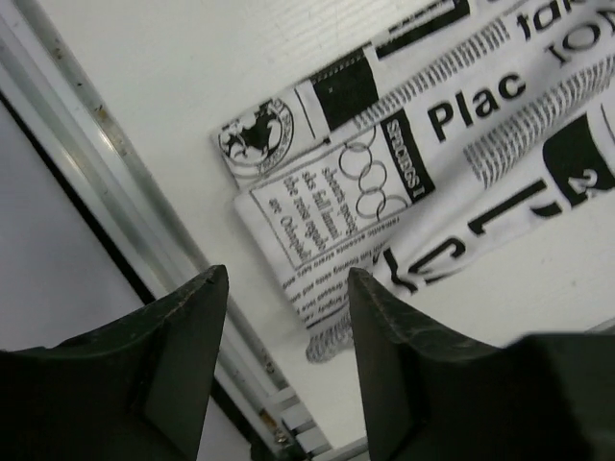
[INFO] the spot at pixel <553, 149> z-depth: 22.6 centimetres
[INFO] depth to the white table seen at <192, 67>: 19.4 centimetres
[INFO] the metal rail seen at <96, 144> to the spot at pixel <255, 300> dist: 13.1 centimetres
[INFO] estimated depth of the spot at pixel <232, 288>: 12.7 centimetres
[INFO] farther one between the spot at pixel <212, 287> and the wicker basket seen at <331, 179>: not in this picture
